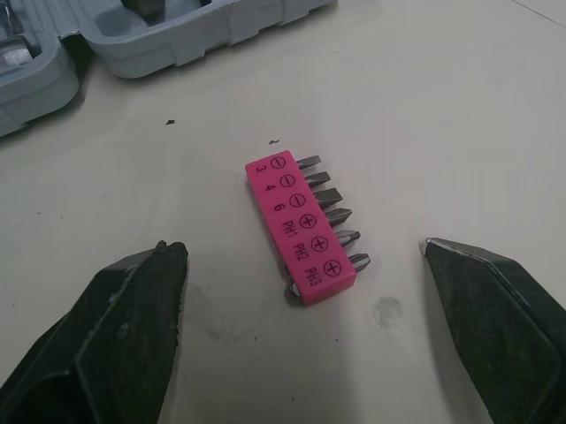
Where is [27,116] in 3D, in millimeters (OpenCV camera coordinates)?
(-92, -35, 125)

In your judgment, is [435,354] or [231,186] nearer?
[435,354]

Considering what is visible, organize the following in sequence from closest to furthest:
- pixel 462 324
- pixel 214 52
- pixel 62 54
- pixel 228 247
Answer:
1. pixel 462 324
2. pixel 228 247
3. pixel 62 54
4. pixel 214 52

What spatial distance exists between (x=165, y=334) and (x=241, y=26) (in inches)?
4.81

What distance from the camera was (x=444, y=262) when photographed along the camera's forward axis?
0.289ft

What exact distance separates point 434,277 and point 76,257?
105 mm

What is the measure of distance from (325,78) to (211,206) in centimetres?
7.2

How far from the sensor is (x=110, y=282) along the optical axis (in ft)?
0.22

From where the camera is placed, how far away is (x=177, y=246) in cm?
9.9

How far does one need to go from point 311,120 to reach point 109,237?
80 mm

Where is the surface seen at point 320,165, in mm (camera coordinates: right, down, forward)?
(13, -16, 116)

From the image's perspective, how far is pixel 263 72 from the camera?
0.14m

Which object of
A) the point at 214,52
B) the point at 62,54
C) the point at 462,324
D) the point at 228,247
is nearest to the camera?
the point at 462,324

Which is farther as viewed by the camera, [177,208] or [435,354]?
[177,208]

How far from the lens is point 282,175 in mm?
106

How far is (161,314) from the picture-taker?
0.08 metres

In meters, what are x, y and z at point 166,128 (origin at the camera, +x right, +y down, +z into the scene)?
(-0.043, -0.032, 0.131)

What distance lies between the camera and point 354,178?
11.2 cm

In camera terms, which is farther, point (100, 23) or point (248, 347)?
point (100, 23)

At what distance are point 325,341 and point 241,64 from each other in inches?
4.54

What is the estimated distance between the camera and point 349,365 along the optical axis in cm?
8.4

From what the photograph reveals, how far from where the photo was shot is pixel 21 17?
148mm
